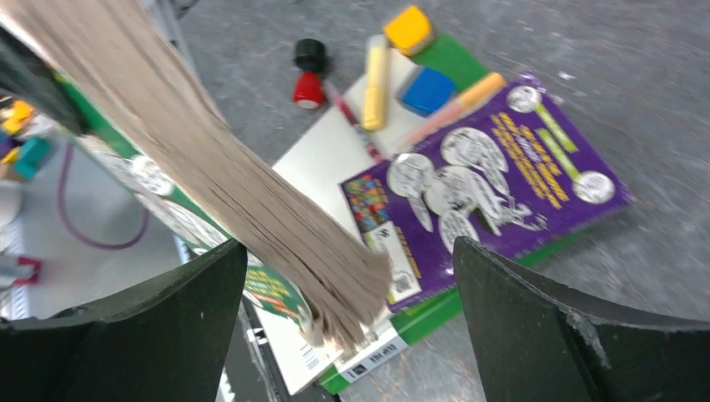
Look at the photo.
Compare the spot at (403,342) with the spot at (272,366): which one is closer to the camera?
The spot at (403,342) is closest.

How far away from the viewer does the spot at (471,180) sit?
I'd estimate 30.2cm.

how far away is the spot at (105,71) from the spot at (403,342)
My estimate is 30.7cm.

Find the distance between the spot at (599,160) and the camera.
Roughly 26.2cm from the viewpoint.

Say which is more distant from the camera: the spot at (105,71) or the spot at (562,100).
The spot at (562,100).

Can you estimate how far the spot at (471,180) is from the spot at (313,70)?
That's roughly 24.5cm.

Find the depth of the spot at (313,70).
It's roughly 43.8cm from the lens.

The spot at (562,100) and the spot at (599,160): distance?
They're about 9.5cm apart.

